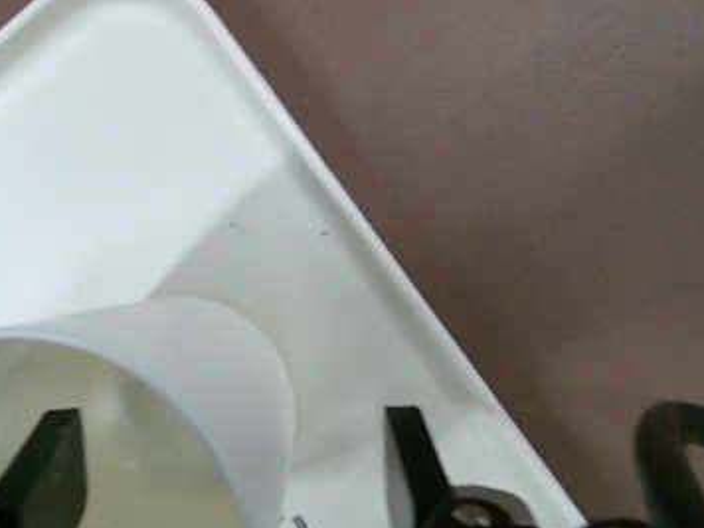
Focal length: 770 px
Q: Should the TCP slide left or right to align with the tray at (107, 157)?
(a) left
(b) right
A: a
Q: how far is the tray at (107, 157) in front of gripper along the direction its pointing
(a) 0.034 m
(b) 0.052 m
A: b
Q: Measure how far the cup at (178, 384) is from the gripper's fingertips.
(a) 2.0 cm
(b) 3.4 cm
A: b
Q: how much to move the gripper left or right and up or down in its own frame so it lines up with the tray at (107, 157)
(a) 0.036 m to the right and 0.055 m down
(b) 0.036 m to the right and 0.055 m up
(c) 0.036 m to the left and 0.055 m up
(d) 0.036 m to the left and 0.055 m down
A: c
